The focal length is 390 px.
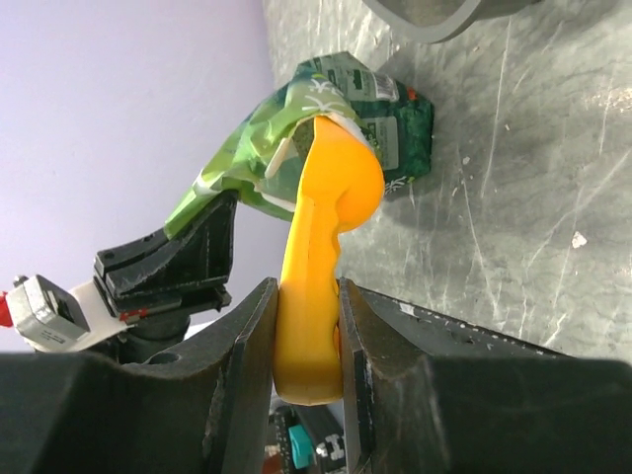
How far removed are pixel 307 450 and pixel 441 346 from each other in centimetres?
48.9

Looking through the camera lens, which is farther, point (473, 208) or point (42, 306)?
point (473, 208)

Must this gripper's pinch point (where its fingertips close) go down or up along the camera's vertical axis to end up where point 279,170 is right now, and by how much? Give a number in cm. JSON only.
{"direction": "up", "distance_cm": 6.5}

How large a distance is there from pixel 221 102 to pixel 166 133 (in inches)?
5.48

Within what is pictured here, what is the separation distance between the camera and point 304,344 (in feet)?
0.407

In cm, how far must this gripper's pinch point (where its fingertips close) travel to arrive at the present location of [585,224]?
16.9

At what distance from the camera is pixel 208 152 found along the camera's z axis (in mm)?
850

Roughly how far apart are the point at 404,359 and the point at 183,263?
0.280m

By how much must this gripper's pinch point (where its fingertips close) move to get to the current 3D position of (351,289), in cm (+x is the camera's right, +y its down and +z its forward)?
(1.4, -0.1, -2.5)

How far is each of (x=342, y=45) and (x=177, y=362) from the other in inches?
19.46

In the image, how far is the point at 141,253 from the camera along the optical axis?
1.035 feet

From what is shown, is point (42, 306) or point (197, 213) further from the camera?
point (197, 213)

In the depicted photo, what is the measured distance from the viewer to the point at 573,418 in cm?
3.0

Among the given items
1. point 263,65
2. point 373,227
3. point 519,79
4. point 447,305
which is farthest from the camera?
point 263,65

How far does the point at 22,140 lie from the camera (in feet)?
2.447

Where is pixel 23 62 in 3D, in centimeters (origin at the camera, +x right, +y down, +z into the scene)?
(-58.4, -33.5, 74.7)

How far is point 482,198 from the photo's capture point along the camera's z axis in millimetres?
291

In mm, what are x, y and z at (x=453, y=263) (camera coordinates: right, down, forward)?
(113, 25, 337)

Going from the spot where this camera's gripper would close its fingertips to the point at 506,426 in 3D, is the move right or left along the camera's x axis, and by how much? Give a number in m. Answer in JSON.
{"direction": "right", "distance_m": 0.020}

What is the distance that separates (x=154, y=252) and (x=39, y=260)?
23.81 inches

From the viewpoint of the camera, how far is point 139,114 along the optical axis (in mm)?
809

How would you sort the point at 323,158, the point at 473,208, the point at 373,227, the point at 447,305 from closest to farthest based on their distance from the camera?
1. the point at 323,158
2. the point at 473,208
3. the point at 447,305
4. the point at 373,227

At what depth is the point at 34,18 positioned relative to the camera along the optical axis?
75.4 cm

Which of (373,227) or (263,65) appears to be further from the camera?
(263,65)

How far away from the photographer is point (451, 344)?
35.7 centimetres

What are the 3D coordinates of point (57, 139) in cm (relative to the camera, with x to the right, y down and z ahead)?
(-52.9, -18.9, 76.4)

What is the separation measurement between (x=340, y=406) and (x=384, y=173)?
1.782 feet
